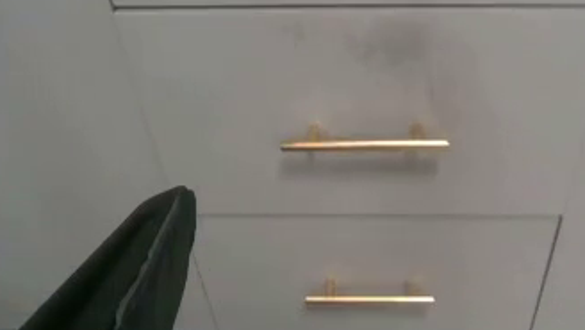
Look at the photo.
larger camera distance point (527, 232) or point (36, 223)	point (36, 223)
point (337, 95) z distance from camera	523 mm
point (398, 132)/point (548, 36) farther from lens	point (398, 132)
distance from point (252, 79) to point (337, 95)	75 mm
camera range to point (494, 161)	547 mm
